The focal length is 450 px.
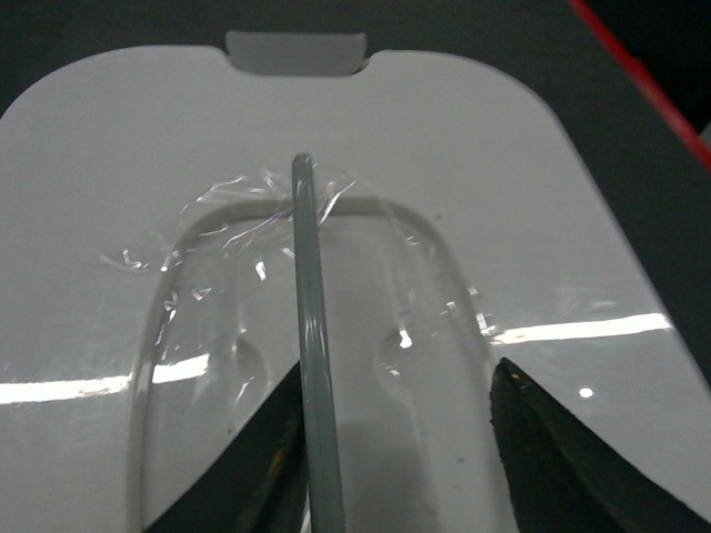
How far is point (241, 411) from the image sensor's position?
0.373 ft

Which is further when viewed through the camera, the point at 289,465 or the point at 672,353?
the point at 672,353

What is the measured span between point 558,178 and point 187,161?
0.140 meters

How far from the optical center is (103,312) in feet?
0.403

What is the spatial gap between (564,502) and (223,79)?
18.9cm

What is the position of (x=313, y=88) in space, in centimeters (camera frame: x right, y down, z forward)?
(-2.1, -7.9, 18.9)

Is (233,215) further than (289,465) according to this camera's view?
Yes

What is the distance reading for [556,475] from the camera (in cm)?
7.2

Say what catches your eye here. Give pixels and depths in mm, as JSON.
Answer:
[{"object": "thin grey handle", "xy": [309, 334], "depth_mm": 79}]

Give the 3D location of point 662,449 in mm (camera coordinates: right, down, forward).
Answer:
(80, 47, 119)

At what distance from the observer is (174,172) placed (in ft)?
0.510

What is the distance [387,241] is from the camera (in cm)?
14.8

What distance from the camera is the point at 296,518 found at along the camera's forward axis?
7.2 centimetres

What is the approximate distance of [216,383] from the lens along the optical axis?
11.7cm

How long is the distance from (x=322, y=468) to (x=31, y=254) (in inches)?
4.47

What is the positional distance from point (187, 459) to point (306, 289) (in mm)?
56

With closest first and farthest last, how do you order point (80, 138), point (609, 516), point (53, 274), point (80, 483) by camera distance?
point (609, 516) → point (80, 483) → point (53, 274) → point (80, 138)

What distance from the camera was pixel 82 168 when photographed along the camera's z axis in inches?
5.99
